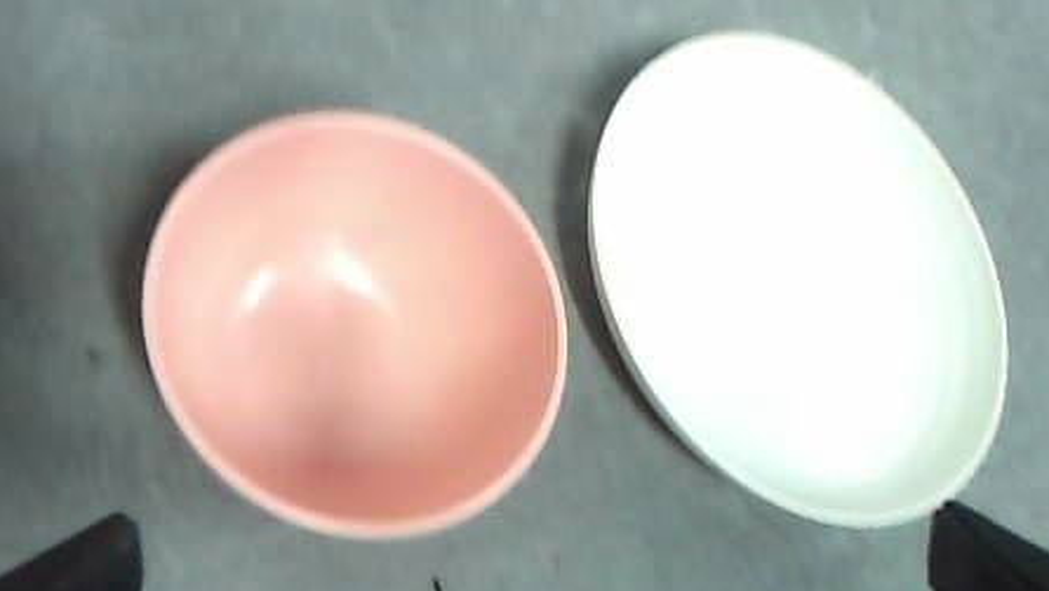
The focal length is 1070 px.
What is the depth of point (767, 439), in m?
0.41
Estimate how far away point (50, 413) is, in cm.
30.4
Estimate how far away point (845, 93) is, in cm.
46.8
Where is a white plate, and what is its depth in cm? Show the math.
Position in the image: (800, 297)
Endpoints: (687, 43), (908, 517)
Apparent size = √((908 - 687)² + (517 - 43)²) = 523 px
Physical size ≈ 20.4 cm
Distance = focal length × physical size / apparent size = 1070 × 20.4 / 523 = 41.7 cm
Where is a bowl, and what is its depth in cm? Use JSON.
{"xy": [351, 304], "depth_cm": 35.0}
